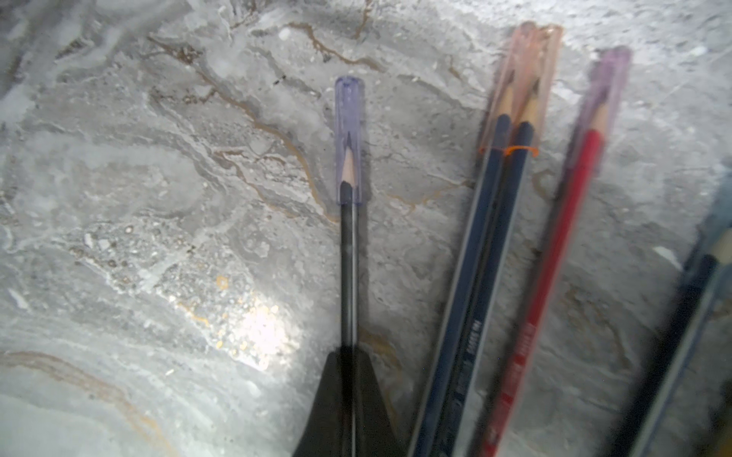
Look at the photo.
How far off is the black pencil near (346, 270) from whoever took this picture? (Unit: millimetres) 100 millimeters
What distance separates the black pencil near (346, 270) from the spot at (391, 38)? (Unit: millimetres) 91 millimeters
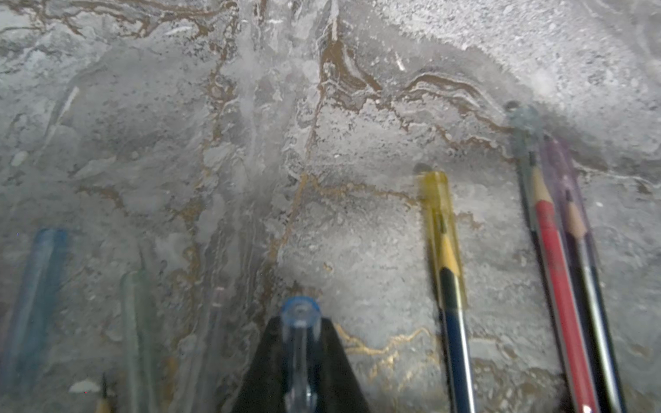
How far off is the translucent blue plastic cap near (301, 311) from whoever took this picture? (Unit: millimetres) 103 millimeters
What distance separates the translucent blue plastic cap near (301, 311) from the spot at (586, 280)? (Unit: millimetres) 109 millimeters
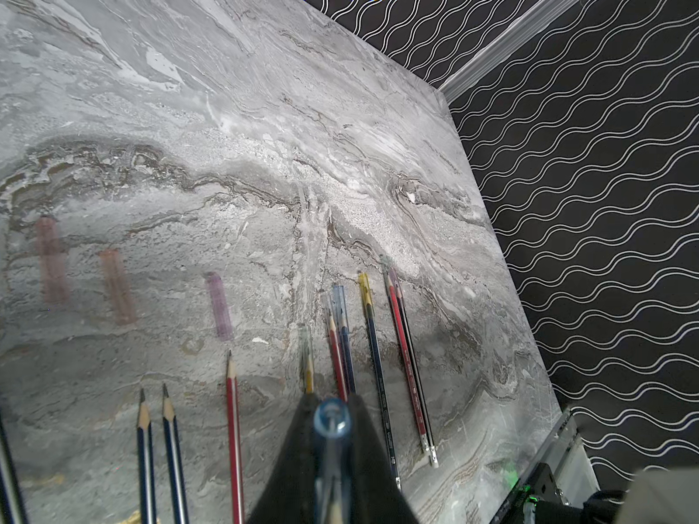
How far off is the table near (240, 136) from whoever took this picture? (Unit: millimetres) 278 millimeters
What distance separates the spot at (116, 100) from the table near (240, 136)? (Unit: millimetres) 98 millimeters
